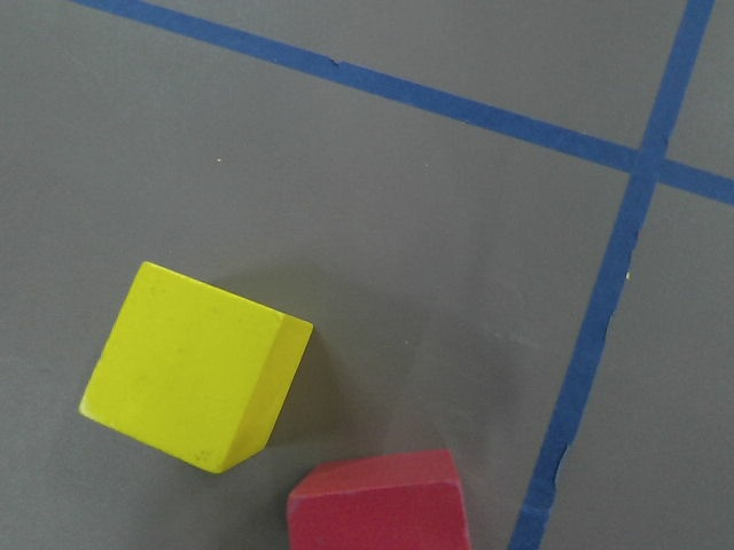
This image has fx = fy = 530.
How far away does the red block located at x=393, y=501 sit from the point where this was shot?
approx. 14.3 cm
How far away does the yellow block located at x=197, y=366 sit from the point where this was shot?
approx. 15.7 cm
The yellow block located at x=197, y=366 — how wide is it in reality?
approx. 6.3 cm
